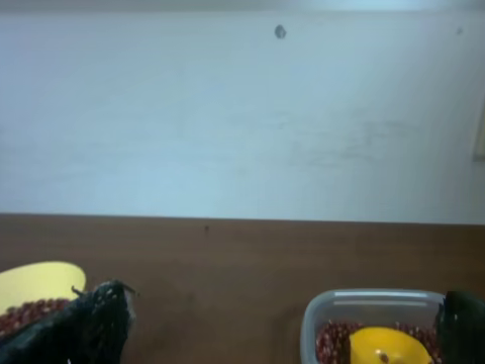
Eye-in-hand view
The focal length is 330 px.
**Question:** What's the fingertip-to-target distance if the target is the bright yellow scoop @ (x=383, y=345)? A rough figure will do.
**Answer:** 26 cm

